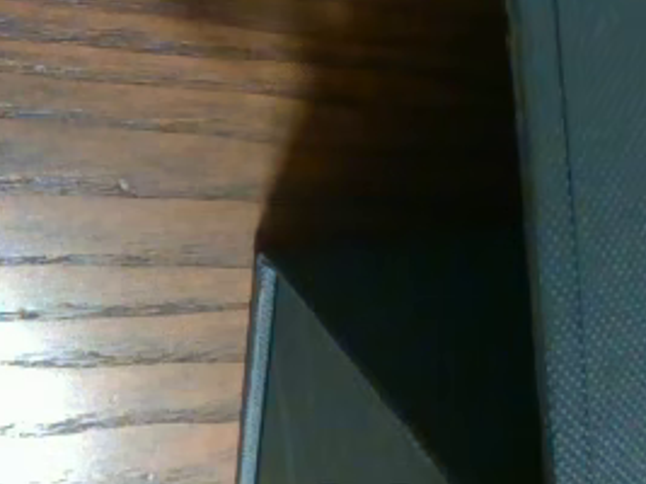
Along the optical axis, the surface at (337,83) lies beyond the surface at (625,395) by 56 millimeters.
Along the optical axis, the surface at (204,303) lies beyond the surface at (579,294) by 68 millimeters.
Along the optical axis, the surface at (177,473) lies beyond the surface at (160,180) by 32 millimeters.
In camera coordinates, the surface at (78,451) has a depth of 148 millimeters.
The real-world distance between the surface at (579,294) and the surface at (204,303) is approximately 83 millimeters.
